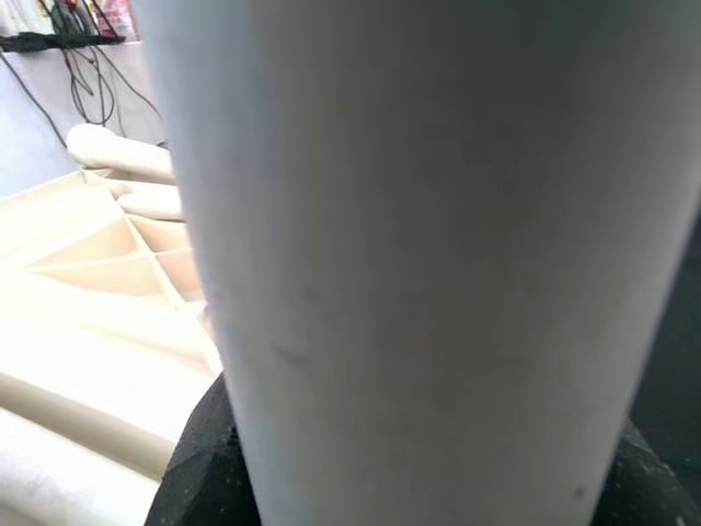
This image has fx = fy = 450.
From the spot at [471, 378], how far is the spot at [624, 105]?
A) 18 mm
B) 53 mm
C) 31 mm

C) 31 mm

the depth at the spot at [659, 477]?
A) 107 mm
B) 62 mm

B) 62 mm

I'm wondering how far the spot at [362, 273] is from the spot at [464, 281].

11 mm

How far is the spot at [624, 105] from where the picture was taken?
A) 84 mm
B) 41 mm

B) 41 mm

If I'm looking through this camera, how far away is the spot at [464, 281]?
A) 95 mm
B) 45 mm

B) 45 mm

